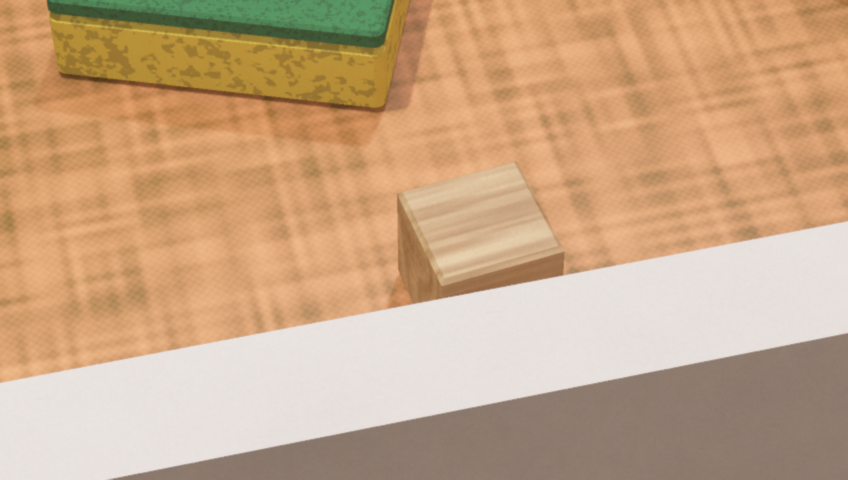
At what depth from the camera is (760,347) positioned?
348 millimetres

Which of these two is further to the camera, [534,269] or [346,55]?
[346,55]

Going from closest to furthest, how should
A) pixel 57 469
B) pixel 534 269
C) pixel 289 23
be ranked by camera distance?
pixel 57 469 → pixel 534 269 → pixel 289 23

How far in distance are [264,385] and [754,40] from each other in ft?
1.093

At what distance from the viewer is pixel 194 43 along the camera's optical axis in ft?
2.045

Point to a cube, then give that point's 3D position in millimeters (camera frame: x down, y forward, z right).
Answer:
(474,235), at (-1, 565, 12)

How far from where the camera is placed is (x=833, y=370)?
35.6cm

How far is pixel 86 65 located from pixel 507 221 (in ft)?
0.438

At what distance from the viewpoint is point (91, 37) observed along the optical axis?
24.71 inches

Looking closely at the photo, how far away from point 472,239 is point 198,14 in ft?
0.337

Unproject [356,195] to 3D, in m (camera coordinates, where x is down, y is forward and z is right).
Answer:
(-0.011, 0.614, -0.017)

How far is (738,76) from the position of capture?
0.641 m

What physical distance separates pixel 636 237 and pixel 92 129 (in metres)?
0.143

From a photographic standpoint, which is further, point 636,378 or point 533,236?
point 533,236

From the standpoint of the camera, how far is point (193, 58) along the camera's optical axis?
628 millimetres

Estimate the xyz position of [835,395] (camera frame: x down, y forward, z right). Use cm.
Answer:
(2.3, 36.1, 6.1)

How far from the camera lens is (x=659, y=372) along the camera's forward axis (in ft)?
1.134

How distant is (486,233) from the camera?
56.5 cm
